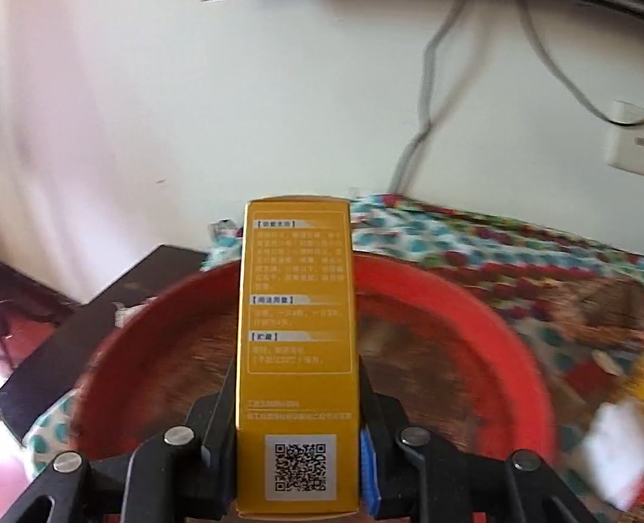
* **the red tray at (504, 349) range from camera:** 0.255 m
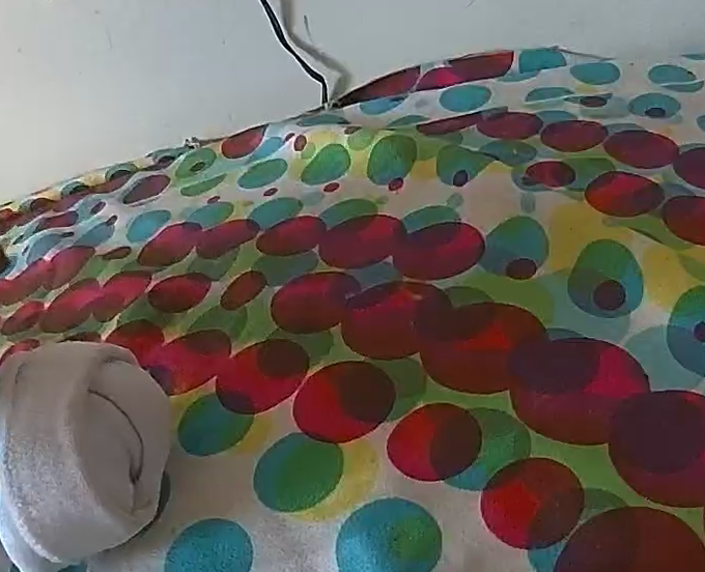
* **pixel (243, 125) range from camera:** 0.343 m
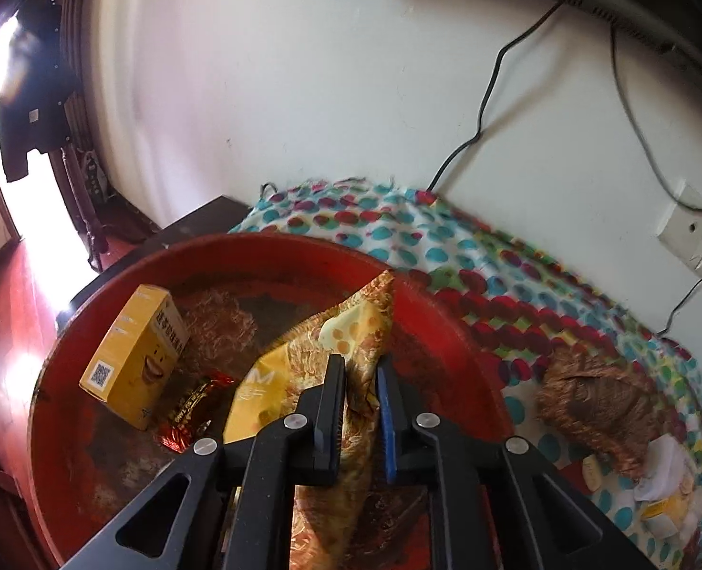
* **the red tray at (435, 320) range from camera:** 0.199 m
